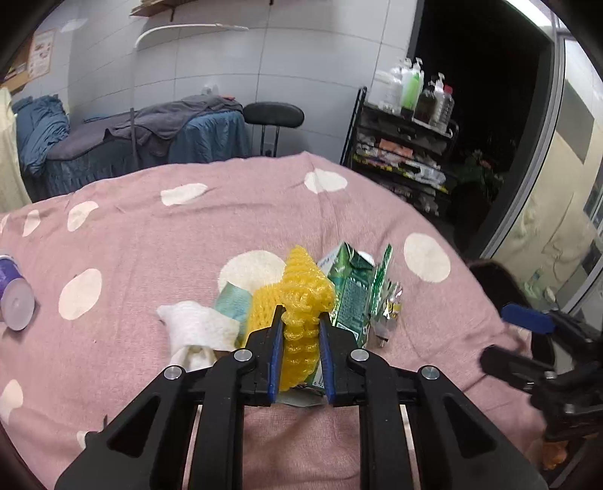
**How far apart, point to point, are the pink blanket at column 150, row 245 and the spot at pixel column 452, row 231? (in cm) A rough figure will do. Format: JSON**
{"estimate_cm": 239}

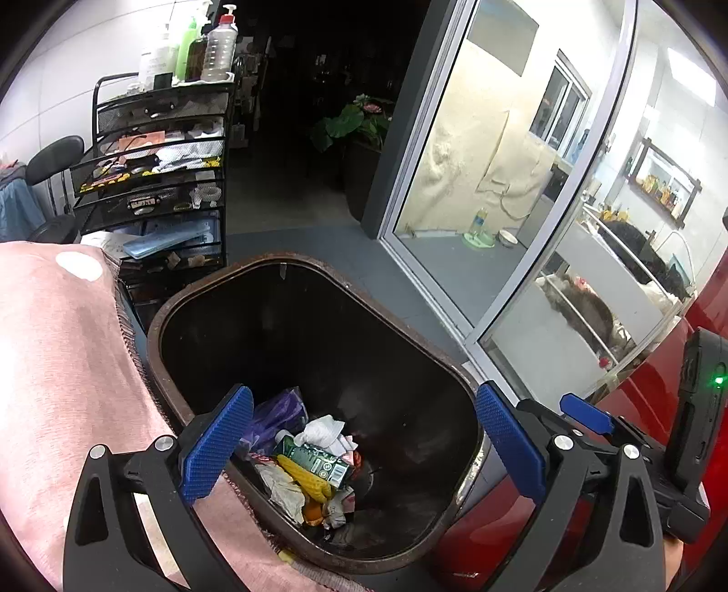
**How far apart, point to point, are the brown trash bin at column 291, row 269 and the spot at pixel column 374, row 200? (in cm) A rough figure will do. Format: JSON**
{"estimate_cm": 135}

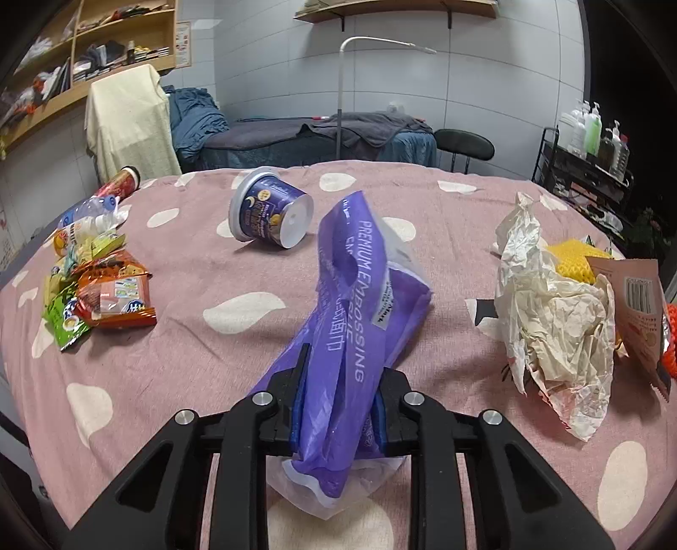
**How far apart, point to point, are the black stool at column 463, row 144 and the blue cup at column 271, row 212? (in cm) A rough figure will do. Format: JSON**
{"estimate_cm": 122}

